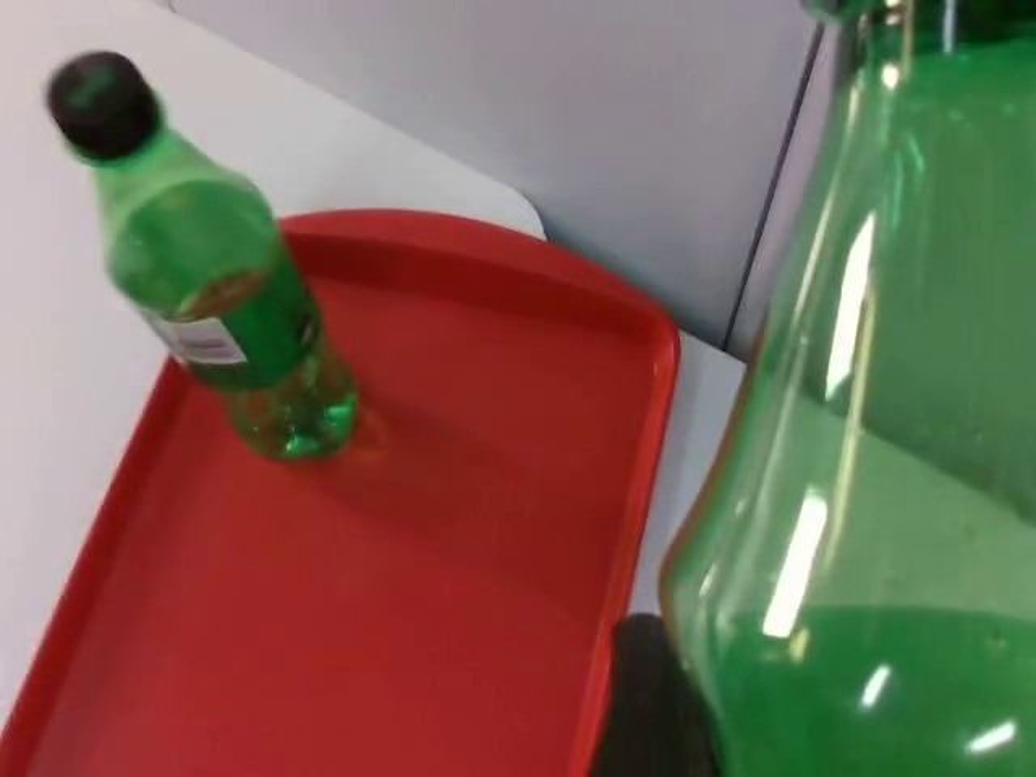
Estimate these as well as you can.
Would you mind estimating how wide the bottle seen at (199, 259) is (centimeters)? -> 6.0
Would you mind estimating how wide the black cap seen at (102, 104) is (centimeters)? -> 2.9
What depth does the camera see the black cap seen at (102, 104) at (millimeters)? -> 295
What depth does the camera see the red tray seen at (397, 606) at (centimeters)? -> 47.0
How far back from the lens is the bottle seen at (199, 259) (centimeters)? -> 34.5
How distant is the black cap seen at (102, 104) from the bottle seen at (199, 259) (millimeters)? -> 64
